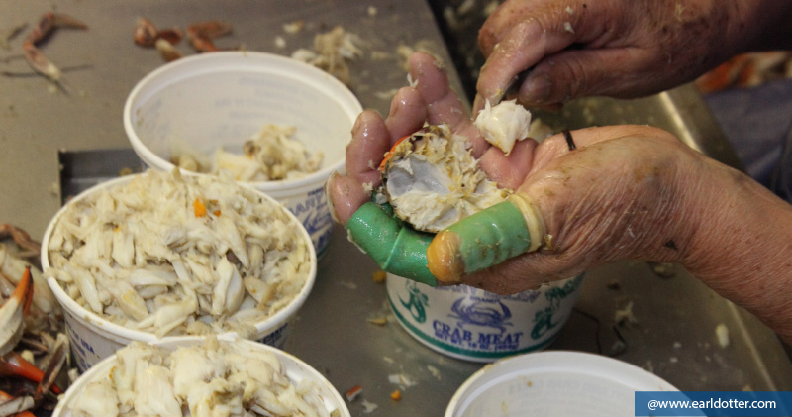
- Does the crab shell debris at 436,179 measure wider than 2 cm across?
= Yes.
